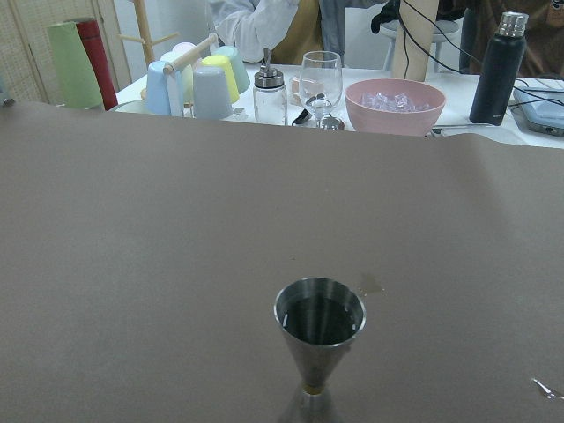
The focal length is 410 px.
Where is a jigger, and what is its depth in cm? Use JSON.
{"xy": [320, 315], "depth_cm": 23.4}
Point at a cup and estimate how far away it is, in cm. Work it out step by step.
Location: (212, 101)
Opposite edges: (194, 92), (228, 92)
Apparent size = 228 − 194 = 34 px
True size ≈ 6.2 cm
Depth = focal length × true size / apparent size = 410 × 6.2 / 34 = 74.8 cm
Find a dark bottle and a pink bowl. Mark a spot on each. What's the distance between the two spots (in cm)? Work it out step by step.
Dark bottle: at (506, 46), depth ≈ 81.2 cm
Pink bowl: at (367, 119), depth ≈ 76.2 cm
Difference across the image ≈ 32.8 cm
Depth difference = 81.2 − 76.2 = 5.0 cm
Distance = √(difference across the image² + depth difference²) = √(32.8² + 5.0²) = 33.2 cm
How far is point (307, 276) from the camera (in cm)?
39.6
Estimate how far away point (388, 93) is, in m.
0.875
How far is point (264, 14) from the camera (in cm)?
118.8
